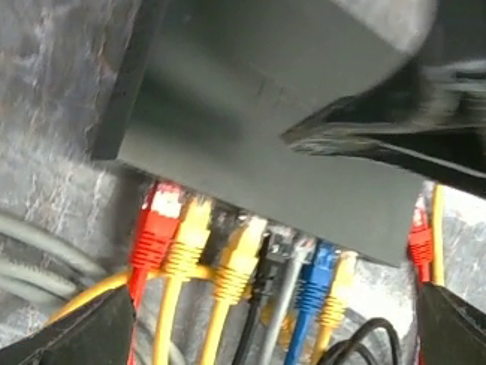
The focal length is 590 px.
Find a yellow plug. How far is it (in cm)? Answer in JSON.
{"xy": [338, 296], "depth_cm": 28.4}
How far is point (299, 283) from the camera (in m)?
0.278
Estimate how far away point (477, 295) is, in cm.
39.2
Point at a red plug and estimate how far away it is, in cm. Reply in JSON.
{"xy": [159, 217], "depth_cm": 22.2}
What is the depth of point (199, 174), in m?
0.222
